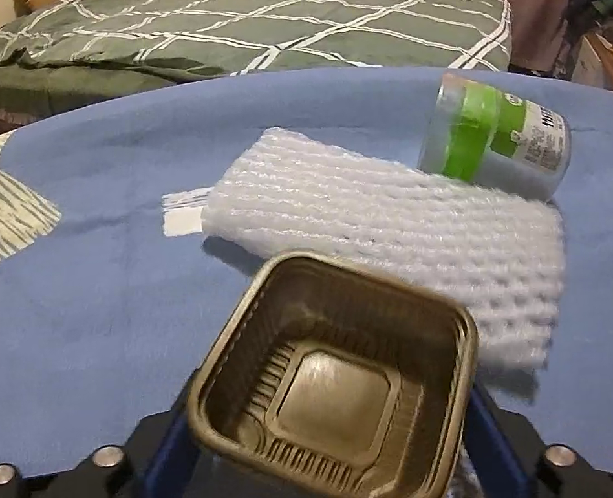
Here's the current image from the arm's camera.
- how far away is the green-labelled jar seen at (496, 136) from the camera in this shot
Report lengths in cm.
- 16.1 cm
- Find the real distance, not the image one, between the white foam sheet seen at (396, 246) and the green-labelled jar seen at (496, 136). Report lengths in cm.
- 7.5 cm
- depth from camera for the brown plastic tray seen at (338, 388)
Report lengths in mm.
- 118 mm
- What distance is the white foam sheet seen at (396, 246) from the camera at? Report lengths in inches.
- 5.7 in
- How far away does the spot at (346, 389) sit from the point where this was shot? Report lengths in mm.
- 117 mm
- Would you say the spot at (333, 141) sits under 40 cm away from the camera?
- Yes
